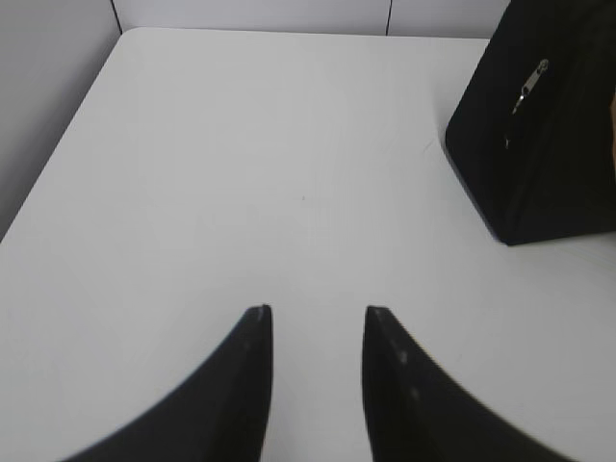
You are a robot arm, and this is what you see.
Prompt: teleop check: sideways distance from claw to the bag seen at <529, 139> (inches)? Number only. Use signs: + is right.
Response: 6.8

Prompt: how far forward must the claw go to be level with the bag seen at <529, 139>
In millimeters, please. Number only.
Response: 276

